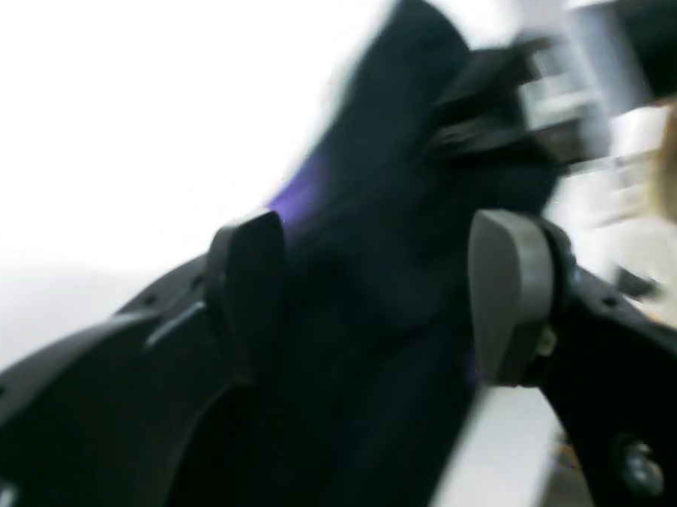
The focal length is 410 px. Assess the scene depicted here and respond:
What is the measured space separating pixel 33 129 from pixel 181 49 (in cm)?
8.9

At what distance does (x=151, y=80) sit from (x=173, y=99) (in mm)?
15

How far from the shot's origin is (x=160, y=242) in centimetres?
22.5

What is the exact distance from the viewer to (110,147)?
232mm

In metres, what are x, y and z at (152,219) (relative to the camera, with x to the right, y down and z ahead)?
(-0.097, -0.017, 0.228)

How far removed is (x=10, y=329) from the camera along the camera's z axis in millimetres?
203

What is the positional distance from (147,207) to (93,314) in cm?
6.0

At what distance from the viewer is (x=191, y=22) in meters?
0.26

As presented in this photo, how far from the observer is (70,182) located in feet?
0.74

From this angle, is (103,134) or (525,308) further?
(103,134)

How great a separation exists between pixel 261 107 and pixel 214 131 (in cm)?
3.1

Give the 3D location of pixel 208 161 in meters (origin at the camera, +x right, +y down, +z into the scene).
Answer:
(-0.072, -0.052, 0.241)

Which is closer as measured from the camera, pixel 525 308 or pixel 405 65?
pixel 525 308

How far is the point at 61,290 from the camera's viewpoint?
0.694 feet

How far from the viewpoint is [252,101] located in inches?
9.91

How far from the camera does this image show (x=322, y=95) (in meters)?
0.26

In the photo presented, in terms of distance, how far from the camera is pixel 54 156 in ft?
0.74

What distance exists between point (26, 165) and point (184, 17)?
0.397 feet

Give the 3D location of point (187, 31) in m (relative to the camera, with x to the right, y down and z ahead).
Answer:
(-0.087, -0.131, 0.254)

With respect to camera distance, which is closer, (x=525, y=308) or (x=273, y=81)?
(x=525, y=308)

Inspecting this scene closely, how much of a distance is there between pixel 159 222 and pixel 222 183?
39 millimetres
